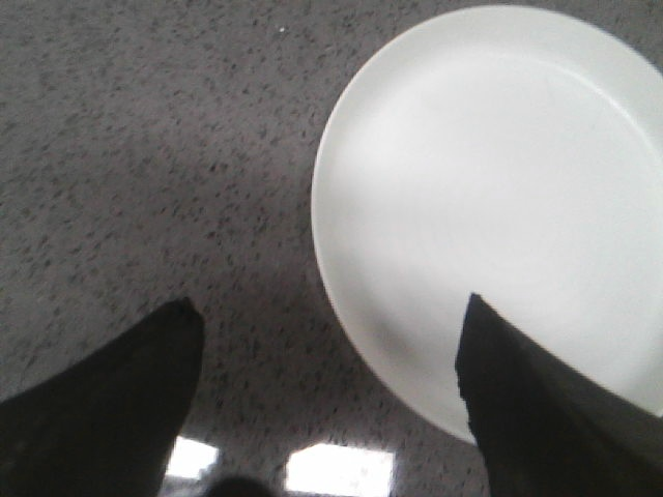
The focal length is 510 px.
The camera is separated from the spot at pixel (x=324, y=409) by 20.1 cm.
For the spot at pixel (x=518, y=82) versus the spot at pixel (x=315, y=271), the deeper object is the spot at pixel (x=518, y=82).
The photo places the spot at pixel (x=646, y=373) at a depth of 22.2 cm.
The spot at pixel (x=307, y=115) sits 23.0 cm from the camera.
